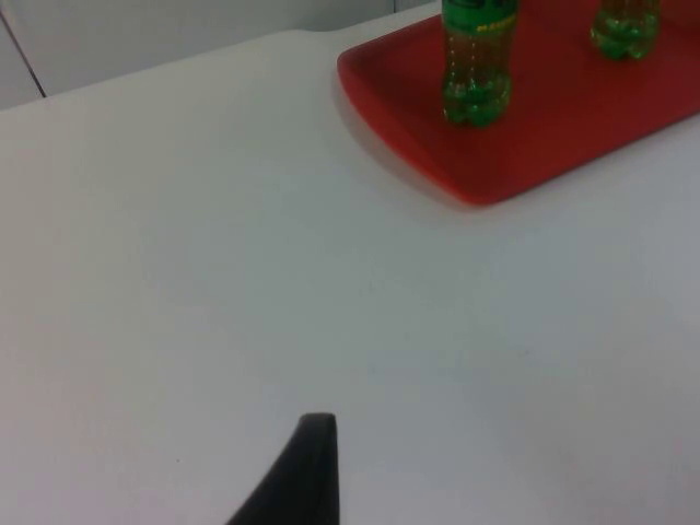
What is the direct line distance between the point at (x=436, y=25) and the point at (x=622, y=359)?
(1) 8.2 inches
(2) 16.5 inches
(2)
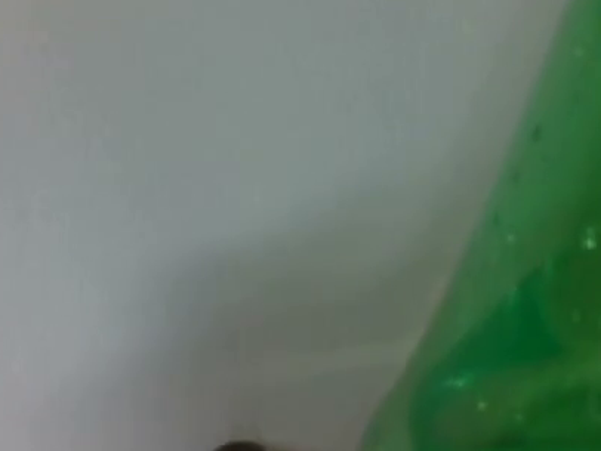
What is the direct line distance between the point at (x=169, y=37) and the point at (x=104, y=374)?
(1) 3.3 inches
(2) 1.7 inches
(2)
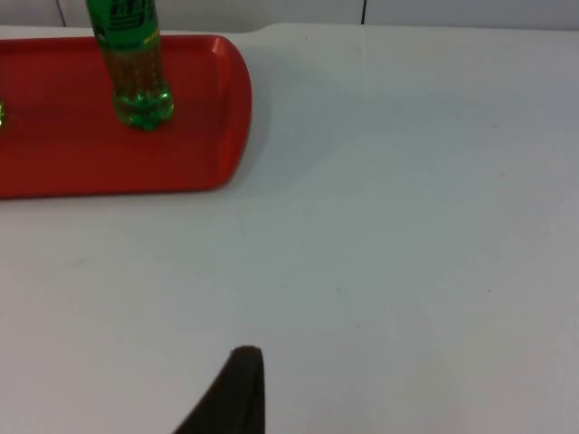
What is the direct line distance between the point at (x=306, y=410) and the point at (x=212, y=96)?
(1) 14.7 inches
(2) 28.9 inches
(1)
